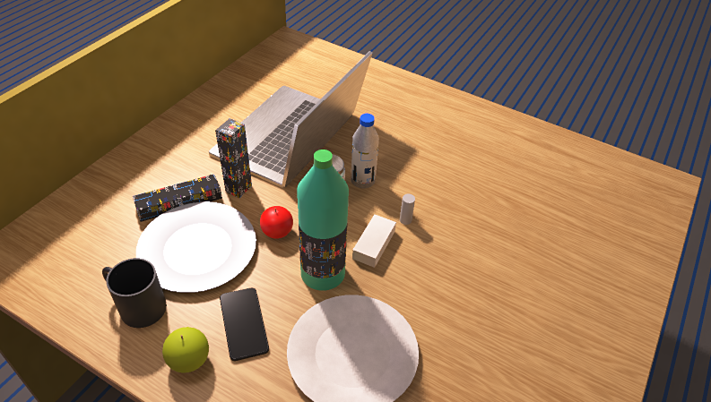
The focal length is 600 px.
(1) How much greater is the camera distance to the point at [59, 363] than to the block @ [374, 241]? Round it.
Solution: 0.3 metres
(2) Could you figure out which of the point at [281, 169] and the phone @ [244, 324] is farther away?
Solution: The point at [281, 169]
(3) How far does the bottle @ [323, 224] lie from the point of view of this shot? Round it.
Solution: 1.0 metres
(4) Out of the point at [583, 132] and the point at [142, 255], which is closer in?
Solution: The point at [142, 255]
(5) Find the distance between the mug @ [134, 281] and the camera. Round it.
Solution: 1.1 metres
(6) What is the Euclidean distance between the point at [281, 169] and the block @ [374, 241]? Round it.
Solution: 0.3 metres
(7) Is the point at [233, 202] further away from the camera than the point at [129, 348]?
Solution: Yes
